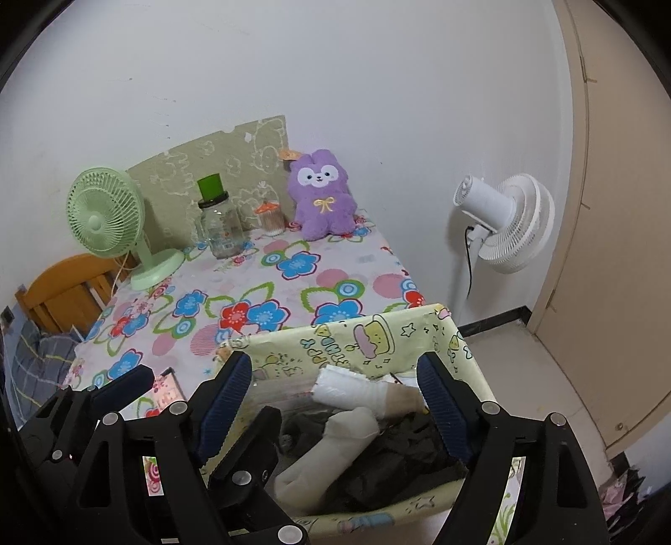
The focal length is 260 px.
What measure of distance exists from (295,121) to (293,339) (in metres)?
0.55

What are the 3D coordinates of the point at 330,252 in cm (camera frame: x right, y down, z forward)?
(-0.6, -6.8, 50.2)

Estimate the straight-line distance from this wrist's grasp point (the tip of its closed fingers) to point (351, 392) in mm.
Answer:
76

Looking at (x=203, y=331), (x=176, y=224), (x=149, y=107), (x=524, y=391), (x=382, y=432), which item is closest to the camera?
(x=382, y=432)

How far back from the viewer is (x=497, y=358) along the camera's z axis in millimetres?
1013

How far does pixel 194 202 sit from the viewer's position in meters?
0.60

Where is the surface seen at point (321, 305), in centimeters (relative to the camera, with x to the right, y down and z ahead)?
(-1.7, 2.7, 37.9)

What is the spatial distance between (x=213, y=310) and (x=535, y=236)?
689mm

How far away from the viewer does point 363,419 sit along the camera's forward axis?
0.16 m

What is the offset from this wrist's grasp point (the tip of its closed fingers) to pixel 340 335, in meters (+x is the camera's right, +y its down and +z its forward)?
(0.005, 0.003, 0.080)

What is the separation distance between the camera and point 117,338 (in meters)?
0.37

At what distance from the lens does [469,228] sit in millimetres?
601

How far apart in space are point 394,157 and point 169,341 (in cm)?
65.9

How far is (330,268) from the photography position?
455 millimetres

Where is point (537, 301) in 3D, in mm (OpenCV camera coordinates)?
(1019, 70, 1000)

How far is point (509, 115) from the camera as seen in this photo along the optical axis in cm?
53.3

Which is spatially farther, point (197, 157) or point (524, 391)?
point (524, 391)

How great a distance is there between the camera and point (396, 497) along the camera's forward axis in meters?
0.12

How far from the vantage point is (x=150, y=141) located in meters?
0.47

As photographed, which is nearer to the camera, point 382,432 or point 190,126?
point 382,432

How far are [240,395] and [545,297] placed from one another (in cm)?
134.6

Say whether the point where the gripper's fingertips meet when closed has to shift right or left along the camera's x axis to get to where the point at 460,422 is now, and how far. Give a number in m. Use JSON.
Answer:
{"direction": "right", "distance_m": 0.040}

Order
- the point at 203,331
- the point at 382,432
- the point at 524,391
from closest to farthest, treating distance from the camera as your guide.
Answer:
the point at 382,432 → the point at 203,331 → the point at 524,391

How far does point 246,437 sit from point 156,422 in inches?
1.49

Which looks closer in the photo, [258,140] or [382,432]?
[382,432]

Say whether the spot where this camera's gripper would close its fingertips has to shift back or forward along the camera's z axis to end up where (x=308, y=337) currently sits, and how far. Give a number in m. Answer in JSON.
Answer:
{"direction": "forward", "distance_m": 0.077}

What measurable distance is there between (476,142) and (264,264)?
686 millimetres
